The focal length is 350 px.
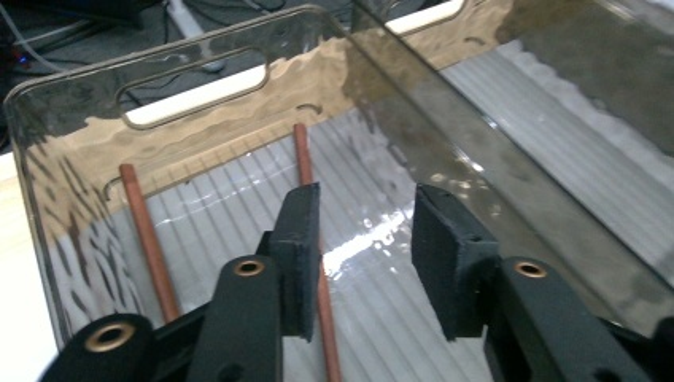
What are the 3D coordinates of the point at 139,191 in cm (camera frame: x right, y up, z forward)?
(-11.5, 0.0, 19.9)

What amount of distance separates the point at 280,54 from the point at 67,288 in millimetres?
157

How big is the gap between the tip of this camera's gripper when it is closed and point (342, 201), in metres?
0.101

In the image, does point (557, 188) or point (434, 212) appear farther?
point (557, 188)

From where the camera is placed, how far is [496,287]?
7.2 cm

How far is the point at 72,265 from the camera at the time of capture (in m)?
0.125

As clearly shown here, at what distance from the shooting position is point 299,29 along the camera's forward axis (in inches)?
7.80

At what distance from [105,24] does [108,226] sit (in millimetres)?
1447

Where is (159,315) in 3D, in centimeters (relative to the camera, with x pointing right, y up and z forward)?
(-8.9, -6.3, 17.3)

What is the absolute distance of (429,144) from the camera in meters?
0.162

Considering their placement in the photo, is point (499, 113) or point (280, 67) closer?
point (280, 67)

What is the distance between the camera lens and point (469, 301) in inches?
3.08

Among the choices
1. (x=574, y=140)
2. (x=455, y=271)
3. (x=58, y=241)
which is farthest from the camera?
(x=574, y=140)

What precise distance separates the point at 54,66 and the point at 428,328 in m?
1.464

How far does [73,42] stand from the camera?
121.3 cm

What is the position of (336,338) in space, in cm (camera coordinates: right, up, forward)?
(0.0, -7.4, 17.4)

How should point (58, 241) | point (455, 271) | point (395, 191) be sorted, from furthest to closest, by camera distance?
1. point (395, 191)
2. point (58, 241)
3. point (455, 271)

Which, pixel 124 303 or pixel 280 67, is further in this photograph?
pixel 280 67

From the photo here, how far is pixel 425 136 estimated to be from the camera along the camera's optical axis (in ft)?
0.536

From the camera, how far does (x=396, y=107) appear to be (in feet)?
0.570

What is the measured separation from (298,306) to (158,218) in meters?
0.154

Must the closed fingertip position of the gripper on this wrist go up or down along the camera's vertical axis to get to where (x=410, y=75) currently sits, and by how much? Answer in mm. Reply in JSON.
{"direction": "up", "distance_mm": 69}

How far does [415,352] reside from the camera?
0.173m

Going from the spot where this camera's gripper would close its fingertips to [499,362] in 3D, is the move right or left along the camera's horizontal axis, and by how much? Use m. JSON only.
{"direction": "right", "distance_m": 0.023}

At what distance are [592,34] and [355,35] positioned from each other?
17.4cm

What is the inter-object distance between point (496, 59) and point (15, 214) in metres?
0.361

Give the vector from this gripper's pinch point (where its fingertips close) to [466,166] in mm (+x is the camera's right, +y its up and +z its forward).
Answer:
(46, 18, 35)
